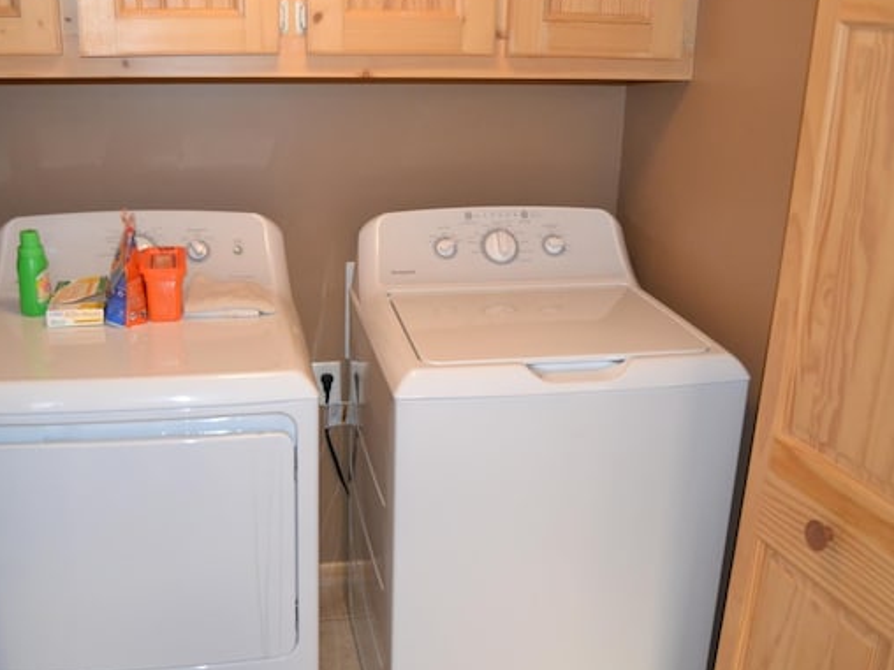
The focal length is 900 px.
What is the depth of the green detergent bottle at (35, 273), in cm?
171.2
